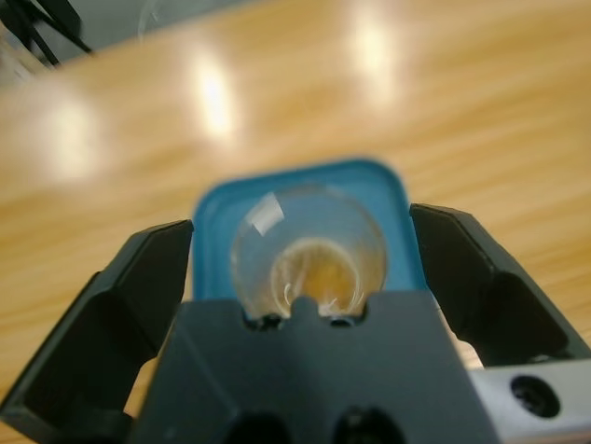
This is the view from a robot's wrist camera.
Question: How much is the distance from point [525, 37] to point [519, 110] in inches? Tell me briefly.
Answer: Close to 3.3 inches.

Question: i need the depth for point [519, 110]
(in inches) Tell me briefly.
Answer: Around 9.1 inches.

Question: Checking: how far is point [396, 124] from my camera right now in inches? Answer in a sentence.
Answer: It's roughly 9.6 inches from the lens.

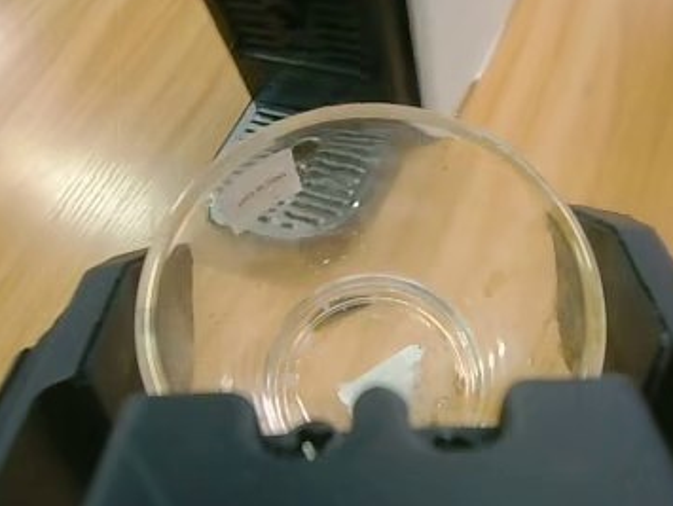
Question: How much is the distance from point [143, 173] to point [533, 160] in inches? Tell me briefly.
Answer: Close to 8.2 inches.

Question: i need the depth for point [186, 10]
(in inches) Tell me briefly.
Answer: Around 15.4 inches.

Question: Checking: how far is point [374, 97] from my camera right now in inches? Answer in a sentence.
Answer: It's roughly 10.0 inches from the lens.

